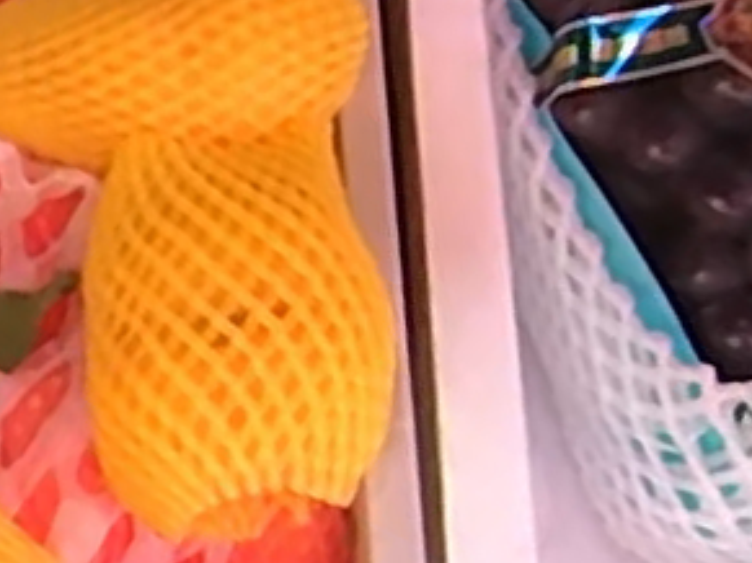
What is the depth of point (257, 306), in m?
0.367
